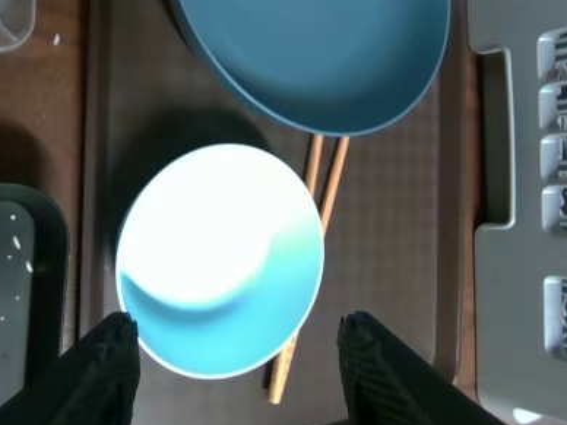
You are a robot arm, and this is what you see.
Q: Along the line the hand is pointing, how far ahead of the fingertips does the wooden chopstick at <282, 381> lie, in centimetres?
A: 14.5
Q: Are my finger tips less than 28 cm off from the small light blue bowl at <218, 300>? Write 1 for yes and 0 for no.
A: 1
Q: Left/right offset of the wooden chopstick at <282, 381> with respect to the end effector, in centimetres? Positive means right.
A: 3.1
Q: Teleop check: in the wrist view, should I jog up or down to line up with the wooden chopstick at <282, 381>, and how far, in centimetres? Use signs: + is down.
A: 18.8
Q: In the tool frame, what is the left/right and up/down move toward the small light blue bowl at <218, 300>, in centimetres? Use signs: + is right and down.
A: -1.0, 12.3
